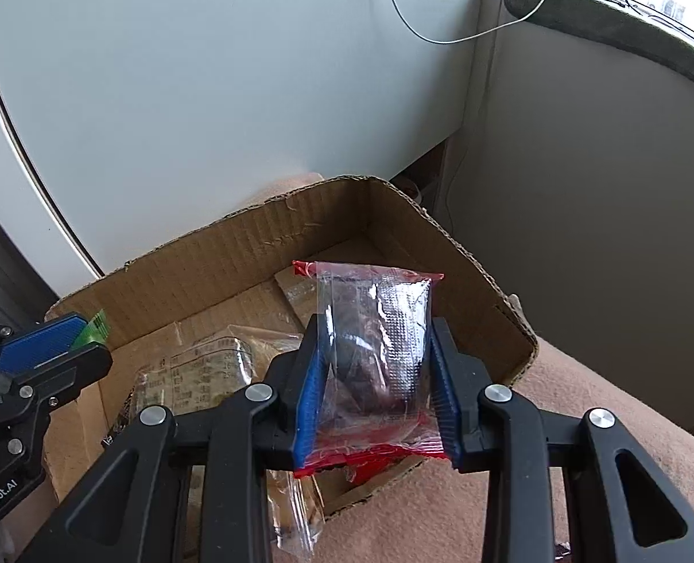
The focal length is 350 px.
Q: Pixel (262, 194) and pixel (196, 142): which of them is farther from the lens? Reply in plain English.
A: Looking at pixel (262, 194) and pixel (196, 142), the one further back is pixel (262, 194).
Q: What's the depth to pixel (398, 394)? [millimetres] Roughly is fine. Reply in plain English.
A: The z-distance from the camera to pixel (398, 394) is 99 millimetres.
Q: In this image, is pixel (427, 474) over 430 millimetres away from the camera?
A: nope
Q: Report the depth value at pixel (559, 392). [millimetres] Roughly is fine. Reply in plain English.
A: The depth of pixel (559, 392) is 194 millimetres.
Q: Length of the straight line joining pixel (87, 301) and pixel (196, 142)? [millimetres] Roughly is fine. Reply in plain English.
A: The distance from pixel (87, 301) to pixel (196, 142) is 150 millimetres.
